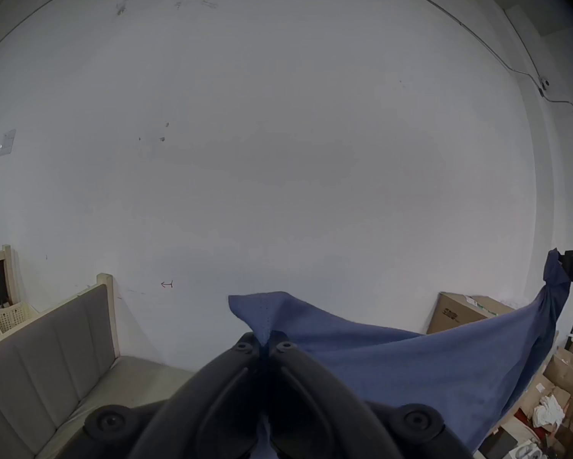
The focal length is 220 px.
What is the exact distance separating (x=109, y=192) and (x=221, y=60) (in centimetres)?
70.2

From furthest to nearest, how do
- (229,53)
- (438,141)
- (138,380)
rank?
(438,141)
(229,53)
(138,380)

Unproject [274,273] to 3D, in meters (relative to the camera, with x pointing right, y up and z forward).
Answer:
(-0.044, -0.160, 0.779)

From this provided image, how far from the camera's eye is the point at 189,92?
0.683 meters

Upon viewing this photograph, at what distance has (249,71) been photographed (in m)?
0.709

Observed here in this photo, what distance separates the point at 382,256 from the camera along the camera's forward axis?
32.97 inches

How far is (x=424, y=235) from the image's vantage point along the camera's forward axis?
0.862 metres

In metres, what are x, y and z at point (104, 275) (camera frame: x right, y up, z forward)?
(-0.732, -0.178, 0.656)

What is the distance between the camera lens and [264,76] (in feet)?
2.361

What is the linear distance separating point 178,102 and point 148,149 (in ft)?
0.712

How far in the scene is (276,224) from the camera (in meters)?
0.768

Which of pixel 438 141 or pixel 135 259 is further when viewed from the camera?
pixel 438 141

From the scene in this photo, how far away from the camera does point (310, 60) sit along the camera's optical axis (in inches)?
29.07

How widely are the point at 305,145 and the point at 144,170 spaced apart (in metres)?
0.611

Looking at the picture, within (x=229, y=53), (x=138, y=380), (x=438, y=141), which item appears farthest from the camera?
(x=438, y=141)

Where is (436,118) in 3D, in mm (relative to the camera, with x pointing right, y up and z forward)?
(753, 555, 836)

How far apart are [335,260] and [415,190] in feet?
1.555

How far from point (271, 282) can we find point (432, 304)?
32.54 inches

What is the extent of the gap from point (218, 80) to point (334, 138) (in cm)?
50.1

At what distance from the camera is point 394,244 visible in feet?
2.762

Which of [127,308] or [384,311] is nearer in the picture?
[127,308]

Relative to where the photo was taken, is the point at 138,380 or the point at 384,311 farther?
the point at 384,311

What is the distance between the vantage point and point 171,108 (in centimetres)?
67.8
